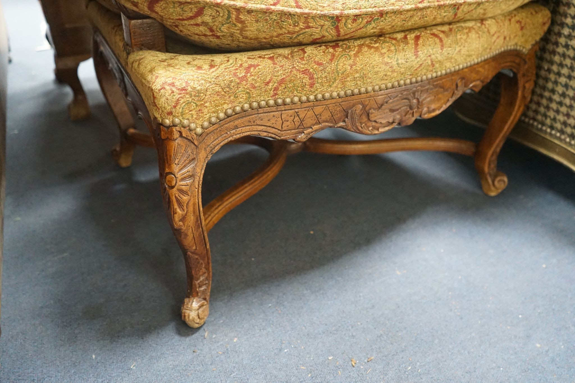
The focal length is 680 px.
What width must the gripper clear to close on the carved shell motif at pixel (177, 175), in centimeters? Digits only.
5.1
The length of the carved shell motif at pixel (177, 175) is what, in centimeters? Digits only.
15.0
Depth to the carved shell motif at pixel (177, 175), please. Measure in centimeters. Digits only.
103.6
